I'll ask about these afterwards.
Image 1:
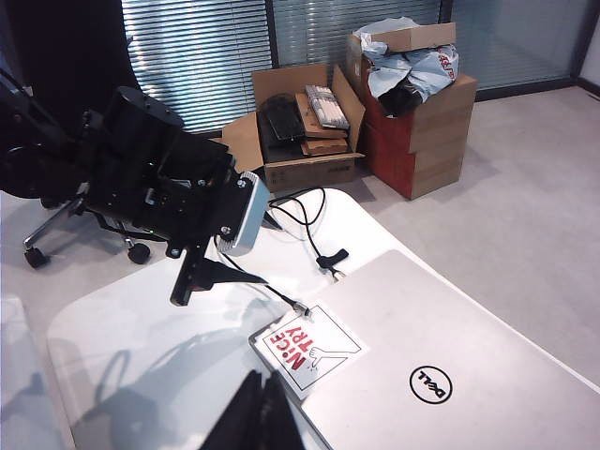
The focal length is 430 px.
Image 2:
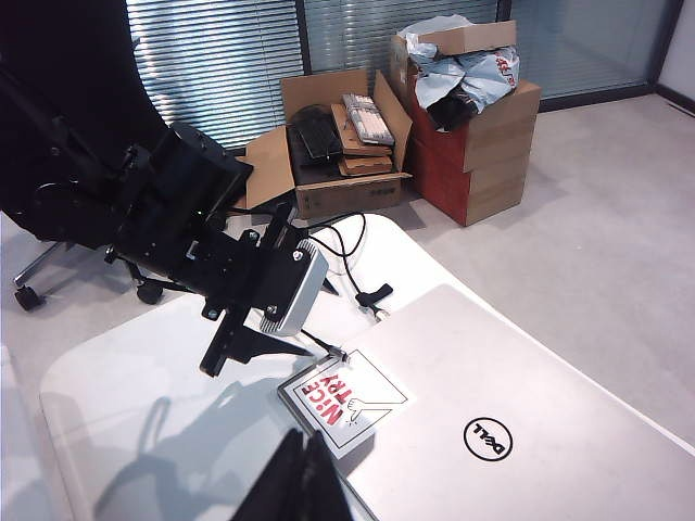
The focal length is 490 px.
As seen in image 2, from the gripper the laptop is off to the right.
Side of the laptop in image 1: right.
